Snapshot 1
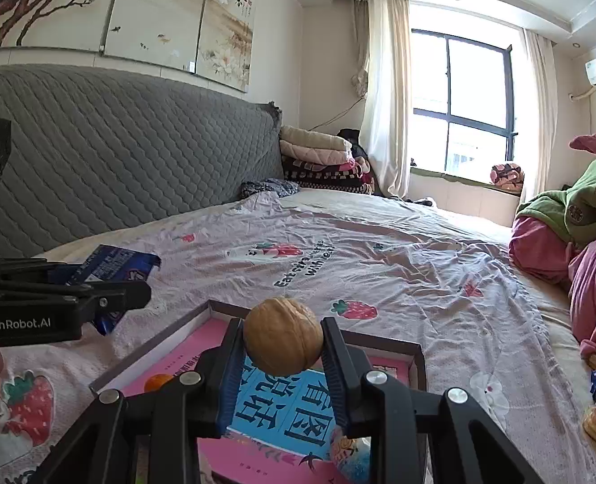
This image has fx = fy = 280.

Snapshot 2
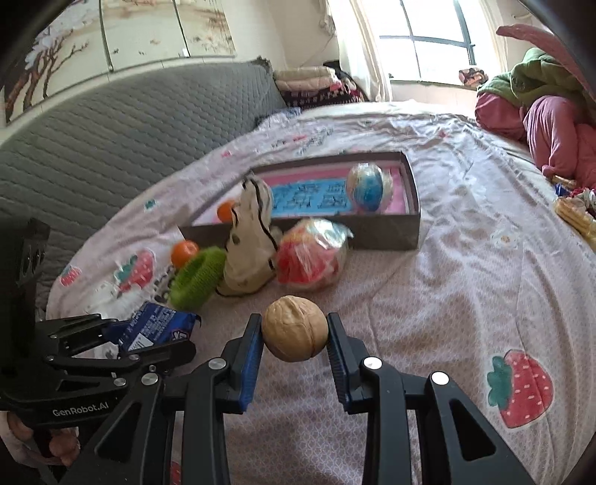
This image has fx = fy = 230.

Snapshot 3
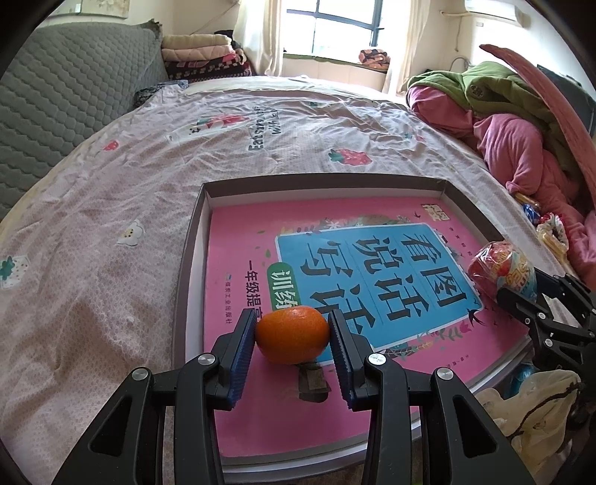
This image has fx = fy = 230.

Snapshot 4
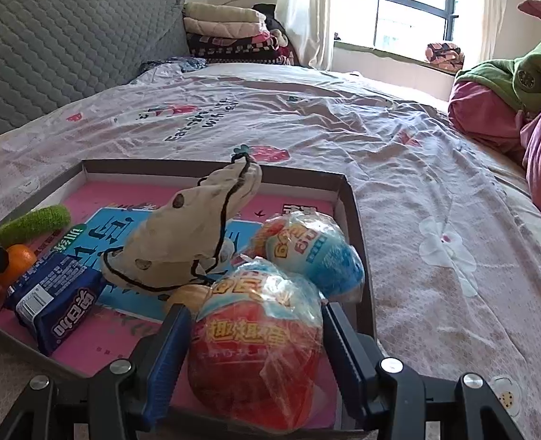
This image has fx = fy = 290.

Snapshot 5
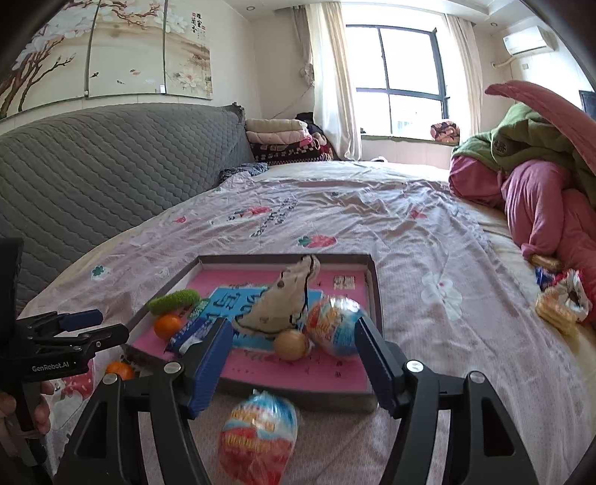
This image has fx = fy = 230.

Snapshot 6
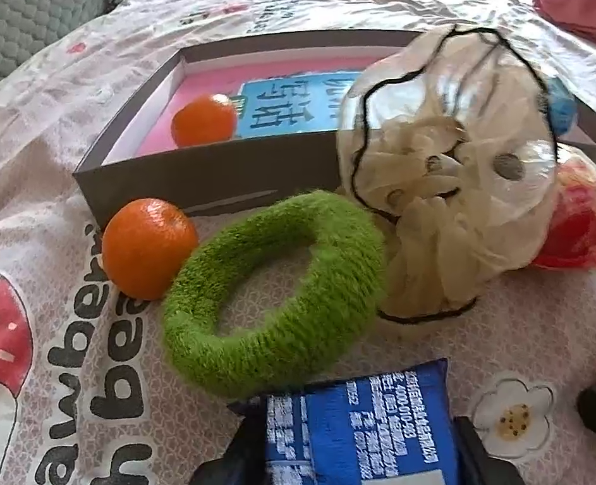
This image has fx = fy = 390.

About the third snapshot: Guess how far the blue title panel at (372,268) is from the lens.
17.8 centimetres
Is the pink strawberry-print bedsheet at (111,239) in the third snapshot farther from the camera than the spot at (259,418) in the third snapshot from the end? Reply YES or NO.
YES
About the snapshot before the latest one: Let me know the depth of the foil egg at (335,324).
18.5 centimetres
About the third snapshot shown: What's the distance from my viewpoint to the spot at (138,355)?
11.7 centimetres
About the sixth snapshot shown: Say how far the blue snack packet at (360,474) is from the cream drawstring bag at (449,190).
8.3 centimetres
